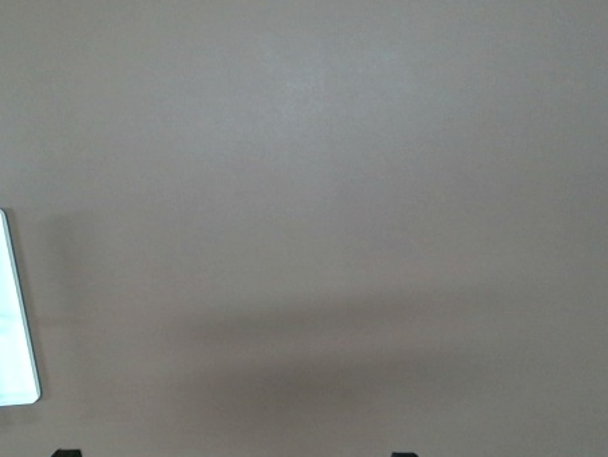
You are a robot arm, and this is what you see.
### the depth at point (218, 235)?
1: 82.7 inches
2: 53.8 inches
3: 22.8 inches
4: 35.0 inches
3: 22.8 inches

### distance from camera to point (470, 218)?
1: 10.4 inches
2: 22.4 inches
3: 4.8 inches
2: 22.4 inches

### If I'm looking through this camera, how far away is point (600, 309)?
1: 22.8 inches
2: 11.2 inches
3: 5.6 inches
1: 22.8 inches

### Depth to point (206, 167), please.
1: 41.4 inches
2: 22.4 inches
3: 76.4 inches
2: 22.4 inches

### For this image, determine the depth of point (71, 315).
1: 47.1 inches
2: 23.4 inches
2: 23.4 inches

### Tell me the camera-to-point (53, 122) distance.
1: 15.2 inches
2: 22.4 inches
2: 22.4 inches

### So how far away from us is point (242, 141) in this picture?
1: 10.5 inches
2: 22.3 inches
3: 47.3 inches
2: 22.3 inches

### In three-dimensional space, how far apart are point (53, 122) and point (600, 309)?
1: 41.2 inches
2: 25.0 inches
2: 25.0 inches

